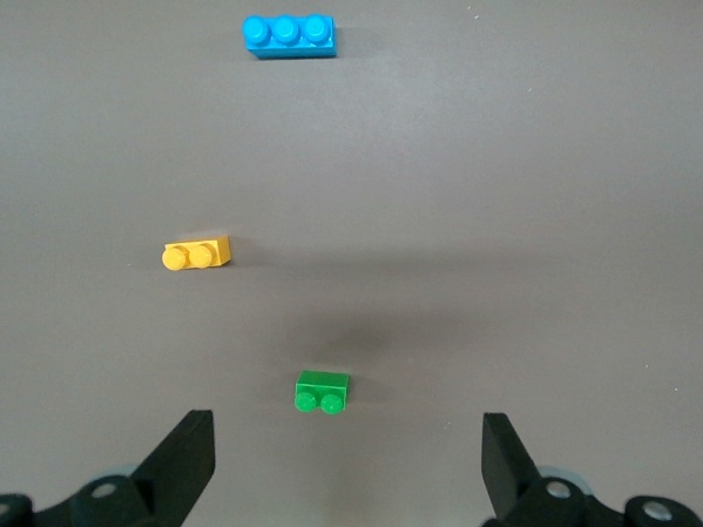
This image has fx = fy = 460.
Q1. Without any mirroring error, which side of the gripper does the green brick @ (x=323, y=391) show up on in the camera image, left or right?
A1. left

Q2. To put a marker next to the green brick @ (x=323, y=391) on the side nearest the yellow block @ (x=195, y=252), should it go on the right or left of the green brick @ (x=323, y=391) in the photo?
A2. left

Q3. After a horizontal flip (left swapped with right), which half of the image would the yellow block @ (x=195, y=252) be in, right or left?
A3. right

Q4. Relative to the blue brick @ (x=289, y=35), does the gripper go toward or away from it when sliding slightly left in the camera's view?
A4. toward

